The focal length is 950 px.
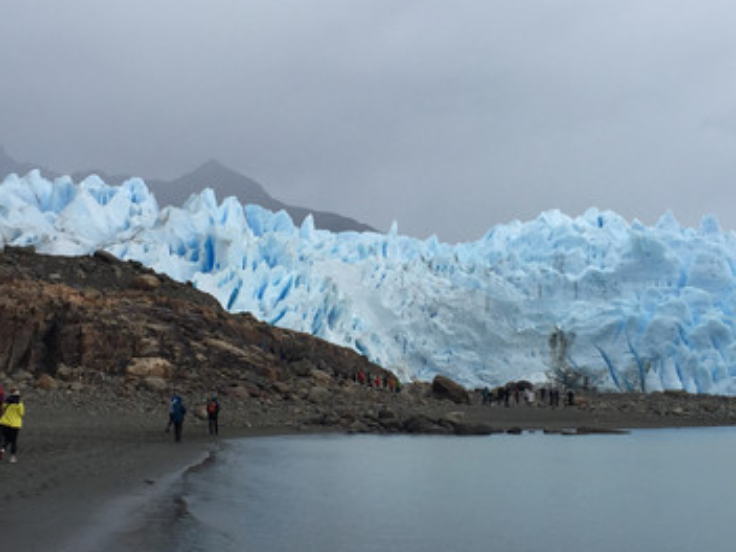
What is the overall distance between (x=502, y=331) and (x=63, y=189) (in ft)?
110

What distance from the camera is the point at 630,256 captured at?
67.1m

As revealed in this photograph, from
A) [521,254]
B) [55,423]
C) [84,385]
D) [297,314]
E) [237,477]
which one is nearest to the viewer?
[237,477]

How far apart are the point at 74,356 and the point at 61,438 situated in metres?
13.0

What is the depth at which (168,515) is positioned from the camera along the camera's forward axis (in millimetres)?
11539

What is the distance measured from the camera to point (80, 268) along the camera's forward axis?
4022 cm

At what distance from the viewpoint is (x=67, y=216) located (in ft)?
210

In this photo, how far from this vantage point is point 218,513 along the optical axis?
495 inches

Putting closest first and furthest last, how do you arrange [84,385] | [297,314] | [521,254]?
[84,385] → [297,314] → [521,254]

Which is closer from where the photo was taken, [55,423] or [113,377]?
[55,423]

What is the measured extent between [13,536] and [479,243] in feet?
228

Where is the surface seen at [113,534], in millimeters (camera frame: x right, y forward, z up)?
(-2643, 9850, -2692)

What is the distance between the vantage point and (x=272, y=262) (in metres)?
64.3

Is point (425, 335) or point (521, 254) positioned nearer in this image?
point (425, 335)

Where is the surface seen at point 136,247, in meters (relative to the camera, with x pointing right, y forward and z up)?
(-14.62, 60.40, 1.76)

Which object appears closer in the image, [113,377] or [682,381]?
[113,377]

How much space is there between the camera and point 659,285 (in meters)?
66.7

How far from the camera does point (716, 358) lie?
2449 inches

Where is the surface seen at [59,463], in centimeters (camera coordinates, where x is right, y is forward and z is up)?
(-524, 1611, -319)

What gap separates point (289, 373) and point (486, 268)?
3047 cm

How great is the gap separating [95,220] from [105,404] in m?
38.6

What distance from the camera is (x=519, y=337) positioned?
206ft

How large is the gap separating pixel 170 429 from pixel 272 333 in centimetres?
1713
